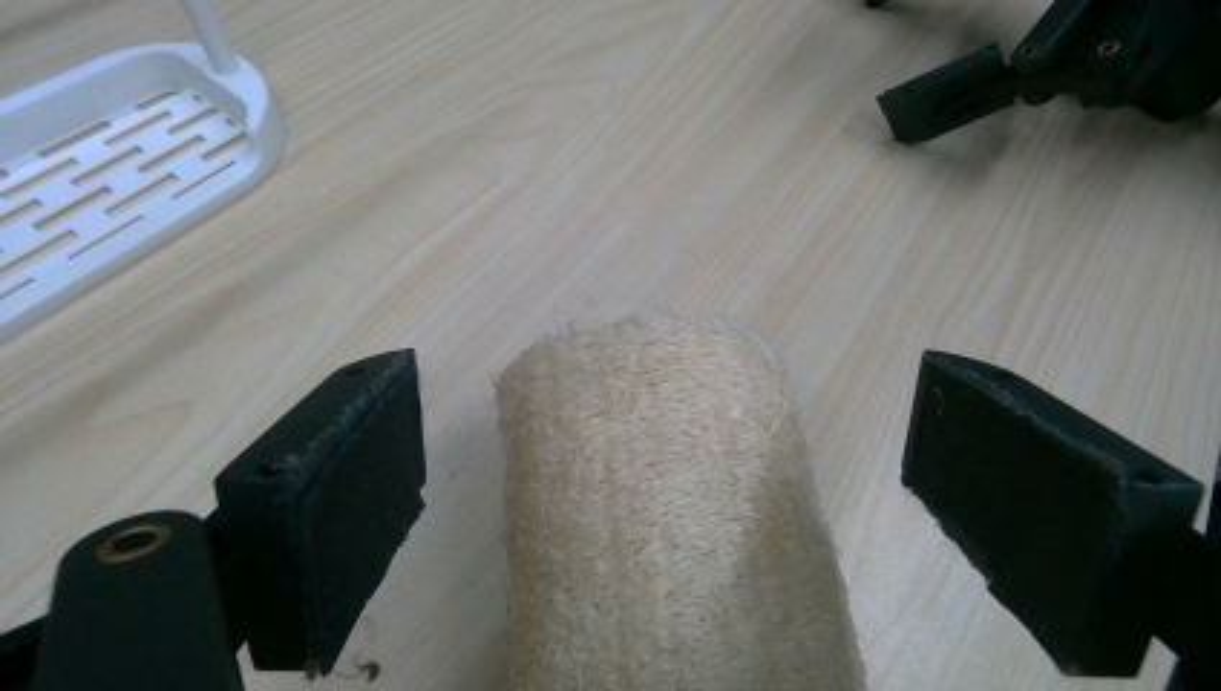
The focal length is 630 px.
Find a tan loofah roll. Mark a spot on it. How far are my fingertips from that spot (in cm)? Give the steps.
Where the fingertips would meet: pixel (664, 387), depth: about 11.4 cm
Tan loofah roll: pixel (675, 591), depth: about 9.5 cm
Ahead = object depth - fingertip depth = 9.5 - 11.4 = -1.9 cm
Right of the fingertips: about 0.0 cm
Down from the fingertips: about 3.0 cm
Distance = sqrt(ahead^2 + right^2 + down^2) = sqrt((-1.9)^2 + 0.0^2 + 3.0^2) = 3.6 cm
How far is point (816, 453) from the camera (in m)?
0.17
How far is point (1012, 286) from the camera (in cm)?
21.1
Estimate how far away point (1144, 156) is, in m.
0.26
